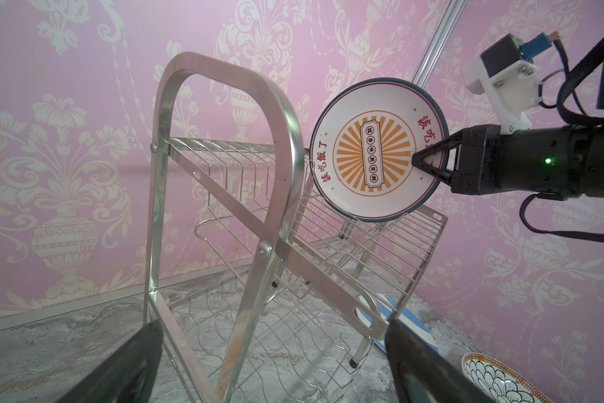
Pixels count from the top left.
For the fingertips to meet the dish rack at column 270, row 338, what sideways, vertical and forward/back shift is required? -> Estimate: 0.6 cm to the left, 34.9 cm down and 23.3 cm forward.
